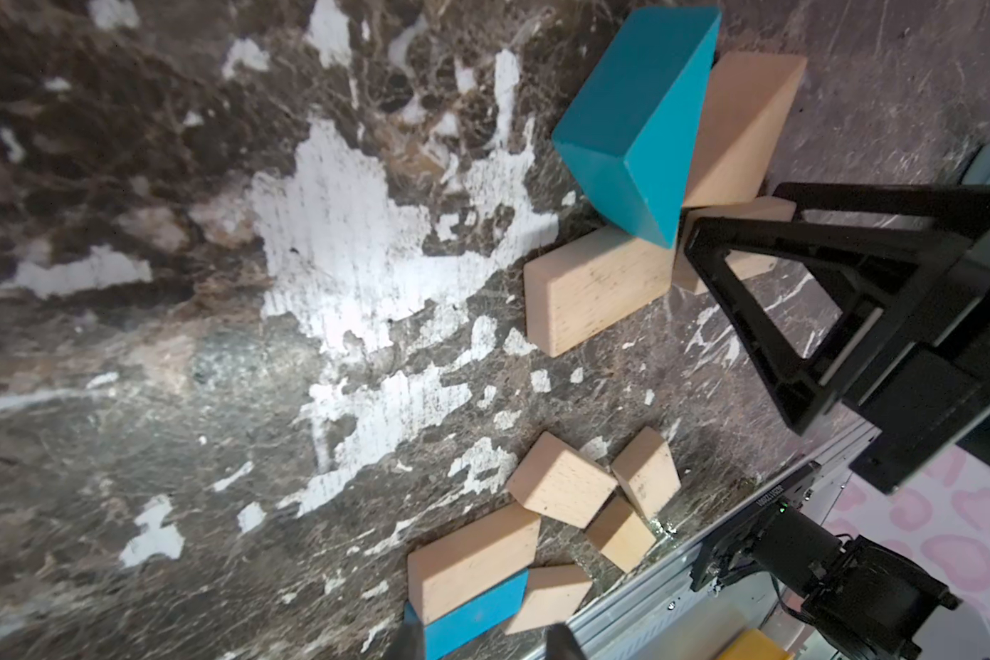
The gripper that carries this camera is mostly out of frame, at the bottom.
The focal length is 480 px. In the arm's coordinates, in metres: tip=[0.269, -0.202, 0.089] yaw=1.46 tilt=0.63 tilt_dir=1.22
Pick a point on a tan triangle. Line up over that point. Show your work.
Tan triangle: pixel (754, 80)
Where the gripper would land: (341, 432)
Error right in the image ≈ 0.142 m
Error up in the image ≈ 0.082 m
Image right, in the arm's axes = (cos(yaw), sin(yaw)) = (cos(1.46), sin(1.46)) = (0.111, 0.994)
Image up, in the arm's axes = (-sin(yaw), cos(yaw)) = (-0.994, 0.111)
Move = error right × image right + error up × image up = 0.142 × (0.111, 0.994) + 0.082 × (-0.994, 0.111) = (-0.066, 0.150) m
New position = tip + move = (0.269, -0.202) + (-0.066, 0.150) = (0.203, -0.052) m
Distance to move = √((-0.066)² + 0.150²) = 0.164 m
Lined up before moving (within 0.02 m)? 0.164 ≥ 0.02, so no
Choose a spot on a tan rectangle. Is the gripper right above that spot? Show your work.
Tan rectangle: pixel (484, 552)
Where the gripper would land: (341, 432)
Error right in the image ≈ 0.043 m
Error up in the image ≈ -0.073 m
Image right, in the arm's axes = (cos(yaw), sin(yaw)) = (cos(1.46), sin(1.46)) = (0.111, 0.994)
Image up, in the arm's axes = (-sin(yaw), cos(yaw)) = (-0.994, 0.111)
Move = error right × image right + error up × image up = 0.043 × (0.111, 0.994) + (-0.073) × (-0.994, 0.111) = (0.077, 0.035) m
New position = tip + move = (0.269, -0.202) + (0.077, 0.035) = (0.346, -0.167) m
Distance to move = √(0.077² + 0.035²) = 0.085 m
Lined up (within 0.02 m)? 0.085 ≥ 0.02, so no
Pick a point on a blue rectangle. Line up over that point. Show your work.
Blue rectangle: pixel (465, 623)
Where the gripper would land: (341, 432)
Error right in the image ≈ 0.033 m
Error up in the image ≈ -0.114 m
Image right, in the arm's axes = (cos(yaw), sin(yaw)) = (cos(1.46), sin(1.46)) = (0.111, 0.994)
Image up, in the arm's axes = (-sin(yaw), cos(yaw)) = (-0.994, 0.111)
Move = error right × image right + error up × image up = 0.033 × (0.111, 0.994) + (-0.114) × (-0.994, 0.111) = (0.117, 0.020) m
New position = tip + move = (0.269, -0.202) + (0.117, 0.020) = (0.386, -0.182) m
Distance to move = √(0.117² + 0.020²) = 0.119 m
Lined up before moving (within 0.02 m)? 0.119 ≥ 0.02, so no
